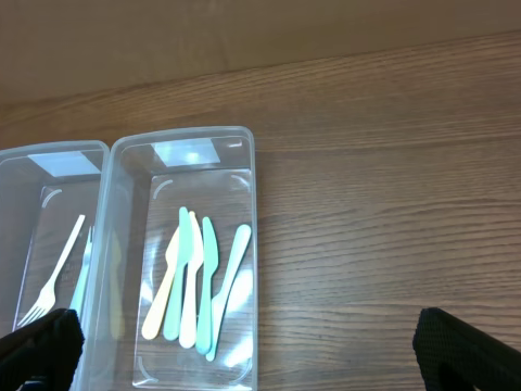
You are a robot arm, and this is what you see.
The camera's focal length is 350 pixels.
Prompt: Identify whether the pale green plastic knife @ (173, 316) is left or right of the gripper in the image.
Response: Left

Prompt: From the tips of the fingers, how far forward along the approach axis is the pale green plastic knife @ (173, 316) (centimeters)?
Response: 27.4 centimeters

